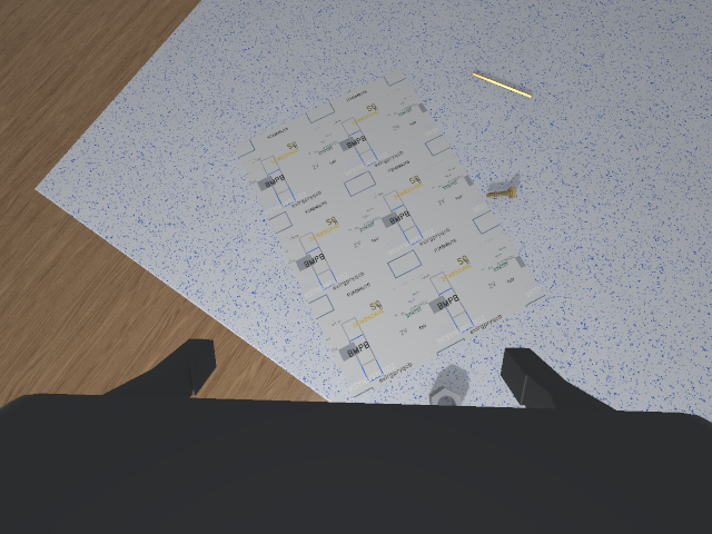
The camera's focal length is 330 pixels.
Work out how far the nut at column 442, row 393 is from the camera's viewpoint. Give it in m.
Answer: 0.298
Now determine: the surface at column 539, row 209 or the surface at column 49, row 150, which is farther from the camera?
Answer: surface at column 49, row 150
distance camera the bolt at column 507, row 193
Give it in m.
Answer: 0.339
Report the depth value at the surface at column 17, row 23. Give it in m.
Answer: 1.479
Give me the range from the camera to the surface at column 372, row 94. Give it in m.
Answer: 0.377
